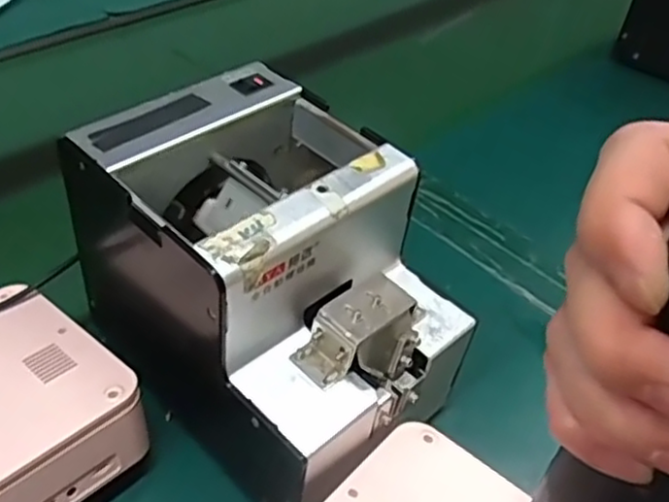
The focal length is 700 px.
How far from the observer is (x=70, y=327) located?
364 mm

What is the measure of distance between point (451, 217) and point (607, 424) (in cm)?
37.8

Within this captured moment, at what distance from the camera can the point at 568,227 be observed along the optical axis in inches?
35.41

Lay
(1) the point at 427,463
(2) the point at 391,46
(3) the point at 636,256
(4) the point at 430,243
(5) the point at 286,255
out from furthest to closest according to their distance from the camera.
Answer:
(2) the point at 391,46 → (4) the point at 430,243 → (1) the point at 427,463 → (5) the point at 286,255 → (3) the point at 636,256

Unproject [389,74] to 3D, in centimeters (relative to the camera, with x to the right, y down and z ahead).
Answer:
(6.9, -22.1, 88.3)

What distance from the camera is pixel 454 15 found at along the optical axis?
36.23 inches

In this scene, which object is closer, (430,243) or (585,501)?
(585,501)

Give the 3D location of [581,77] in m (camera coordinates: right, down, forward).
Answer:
(0.274, -0.193, 0.792)

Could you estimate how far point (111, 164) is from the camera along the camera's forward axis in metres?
0.316

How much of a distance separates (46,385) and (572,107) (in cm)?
67.6

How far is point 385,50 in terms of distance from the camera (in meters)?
0.871

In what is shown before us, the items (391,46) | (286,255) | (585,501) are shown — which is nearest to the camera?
(585,501)

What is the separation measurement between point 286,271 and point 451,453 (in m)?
0.125

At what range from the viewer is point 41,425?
1.018 ft

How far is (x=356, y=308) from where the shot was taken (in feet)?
1.065

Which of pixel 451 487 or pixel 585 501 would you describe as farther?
pixel 451 487

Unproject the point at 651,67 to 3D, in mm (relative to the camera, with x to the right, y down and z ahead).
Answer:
(332, -192, 751)

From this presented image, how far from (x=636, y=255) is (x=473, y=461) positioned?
206mm

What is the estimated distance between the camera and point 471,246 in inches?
20.64

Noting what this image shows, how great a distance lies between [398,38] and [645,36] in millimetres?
286

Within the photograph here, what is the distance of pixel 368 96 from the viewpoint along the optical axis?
903mm

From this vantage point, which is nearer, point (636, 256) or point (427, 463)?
point (636, 256)

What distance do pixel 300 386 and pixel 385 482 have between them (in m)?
0.059
